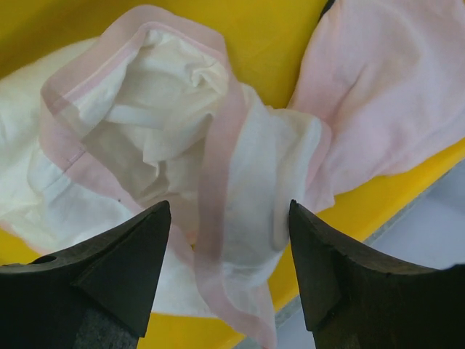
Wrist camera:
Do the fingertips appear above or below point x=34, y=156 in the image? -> The fingertips appear below point x=34, y=156 in the image.
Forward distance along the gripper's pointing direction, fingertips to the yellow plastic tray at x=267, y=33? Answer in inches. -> The yellow plastic tray at x=267, y=33 is 4.3 in ahead.
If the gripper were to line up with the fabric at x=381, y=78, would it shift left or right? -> Pretty sure it's right.
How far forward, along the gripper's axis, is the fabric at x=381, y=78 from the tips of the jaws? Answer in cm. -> 7.7 cm more.
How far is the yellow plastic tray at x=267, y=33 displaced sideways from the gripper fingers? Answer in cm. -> Roughly 2.3 cm to the right.
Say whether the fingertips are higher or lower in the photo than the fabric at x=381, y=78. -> The fingertips are lower in the photo.
